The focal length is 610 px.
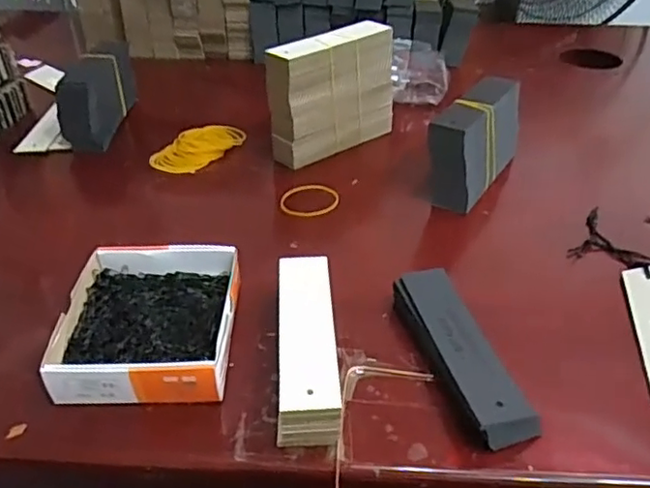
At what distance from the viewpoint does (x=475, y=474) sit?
0.317m

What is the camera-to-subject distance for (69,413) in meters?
0.345

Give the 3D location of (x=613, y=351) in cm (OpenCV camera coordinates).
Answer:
(18.6, 6.9, 39.1)

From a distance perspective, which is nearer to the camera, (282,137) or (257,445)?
(257,445)

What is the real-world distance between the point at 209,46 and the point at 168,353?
1.730 feet

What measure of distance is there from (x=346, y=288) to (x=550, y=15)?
3.396 ft

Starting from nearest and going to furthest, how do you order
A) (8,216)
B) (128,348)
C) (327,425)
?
(327,425) → (128,348) → (8,216)

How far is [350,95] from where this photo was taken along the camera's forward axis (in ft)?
1.875

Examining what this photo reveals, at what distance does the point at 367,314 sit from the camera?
1.346 ft

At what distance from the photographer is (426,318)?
37.7 centimetres

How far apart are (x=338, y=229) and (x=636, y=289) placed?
224 mm

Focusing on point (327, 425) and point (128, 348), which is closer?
point (327, 425)

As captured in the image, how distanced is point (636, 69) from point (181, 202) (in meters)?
1.048

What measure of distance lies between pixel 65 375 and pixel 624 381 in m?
0.328

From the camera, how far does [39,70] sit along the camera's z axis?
0.747m

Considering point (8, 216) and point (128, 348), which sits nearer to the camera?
point (128, 348)

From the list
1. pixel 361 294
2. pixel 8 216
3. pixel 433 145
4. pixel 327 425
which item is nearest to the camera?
pixel 327 425

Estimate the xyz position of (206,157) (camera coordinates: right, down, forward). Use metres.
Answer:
(-0.113, -0.083, 0.581)

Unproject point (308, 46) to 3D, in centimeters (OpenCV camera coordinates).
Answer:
(-1.5, -17.1, 52.8)

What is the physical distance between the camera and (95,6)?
0.789 m

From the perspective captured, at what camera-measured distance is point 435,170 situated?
0.500 metres

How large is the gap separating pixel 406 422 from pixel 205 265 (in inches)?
6.85

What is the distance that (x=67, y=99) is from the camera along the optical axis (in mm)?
570
